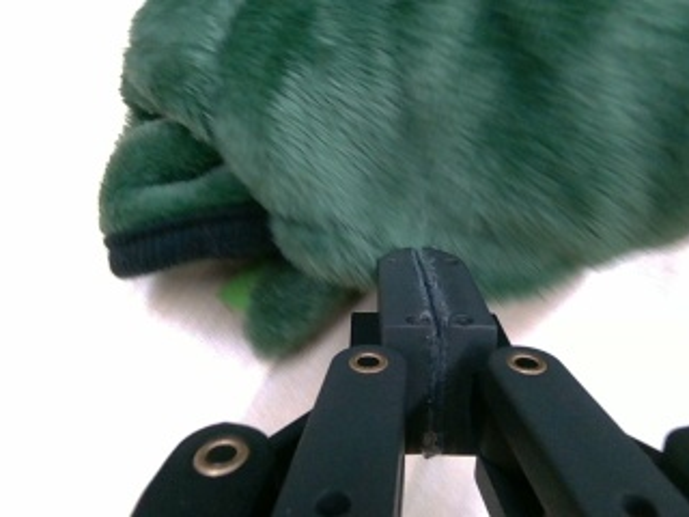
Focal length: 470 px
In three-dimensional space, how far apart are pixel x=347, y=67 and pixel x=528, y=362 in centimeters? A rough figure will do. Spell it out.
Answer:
Eight centimetres
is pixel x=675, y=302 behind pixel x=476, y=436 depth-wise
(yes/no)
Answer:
Yes
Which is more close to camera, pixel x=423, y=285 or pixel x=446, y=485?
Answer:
Pixel x=423, y=285
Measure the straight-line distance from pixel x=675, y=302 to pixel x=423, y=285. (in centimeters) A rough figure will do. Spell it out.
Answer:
Ten centimetres
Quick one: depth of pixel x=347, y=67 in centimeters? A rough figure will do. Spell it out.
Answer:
Eleven centimetres
